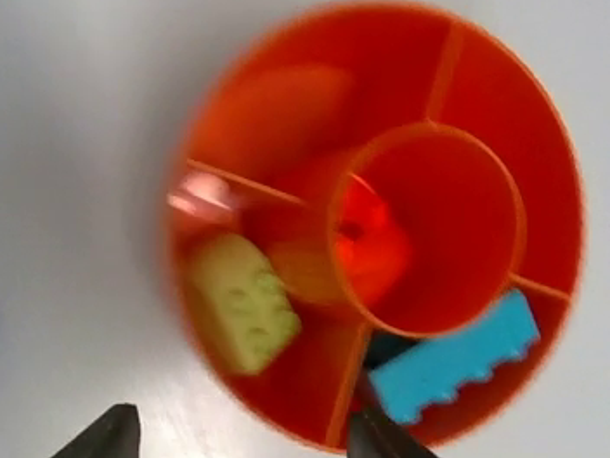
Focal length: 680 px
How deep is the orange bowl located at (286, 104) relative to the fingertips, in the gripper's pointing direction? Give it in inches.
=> Only counting the approach direction, the orange bowl located at (286, 104) is forward of the fingertip plane by 6.6in.
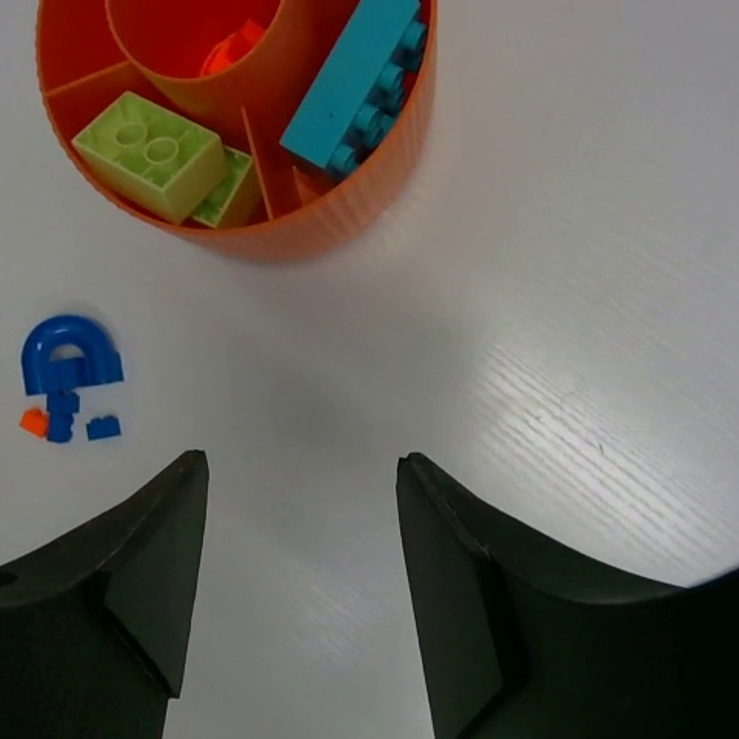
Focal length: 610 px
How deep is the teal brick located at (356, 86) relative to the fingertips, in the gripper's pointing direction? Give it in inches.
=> Only counting the approach direction, the teal brick located at (356, 86) is forward of the fingertip plane by 5.0in.
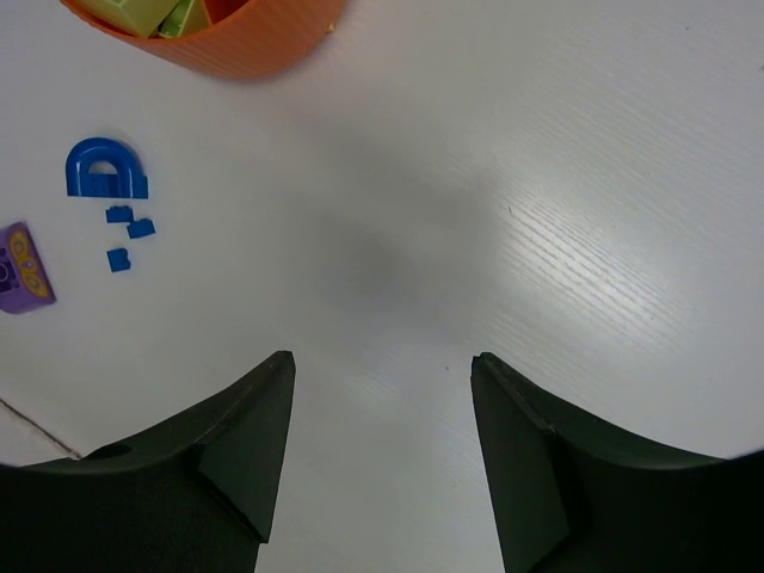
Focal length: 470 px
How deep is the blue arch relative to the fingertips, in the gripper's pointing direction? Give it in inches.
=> Only counting the approach direction, the blue arch is forward of the fingertip plane by 7.6in.
